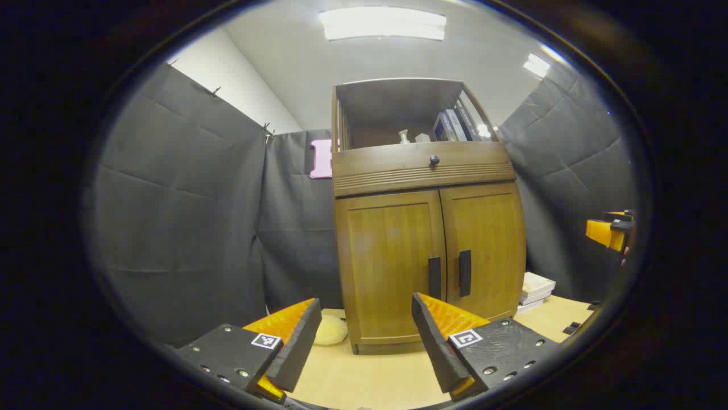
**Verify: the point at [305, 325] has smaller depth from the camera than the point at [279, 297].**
Yep.

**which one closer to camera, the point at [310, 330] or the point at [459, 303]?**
The point at [310, 330].

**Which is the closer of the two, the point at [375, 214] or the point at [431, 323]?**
The point at [431, 323].

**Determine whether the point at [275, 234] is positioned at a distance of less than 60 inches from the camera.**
Yep.

